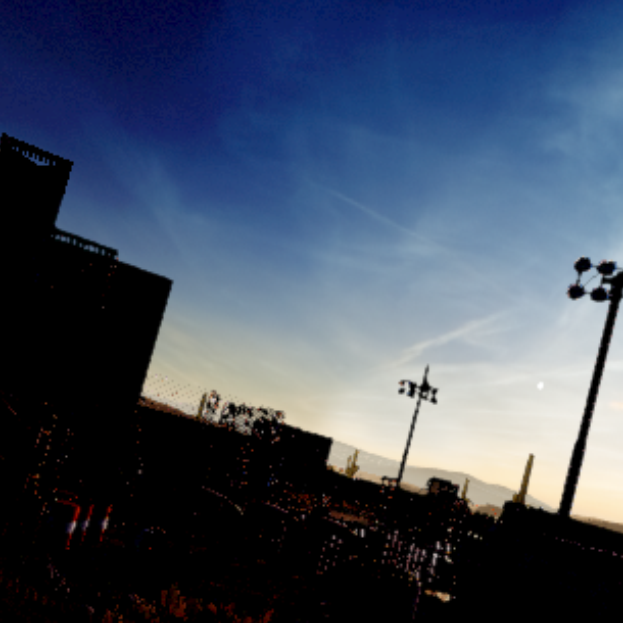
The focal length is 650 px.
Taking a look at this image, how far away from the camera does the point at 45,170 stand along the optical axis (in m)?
36.7

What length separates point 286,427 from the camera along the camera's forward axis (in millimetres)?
50358

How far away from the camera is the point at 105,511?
13737mm

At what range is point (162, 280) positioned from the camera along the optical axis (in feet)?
136

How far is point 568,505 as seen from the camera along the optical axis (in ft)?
68.4

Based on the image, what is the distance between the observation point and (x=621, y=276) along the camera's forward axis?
22.5 meters
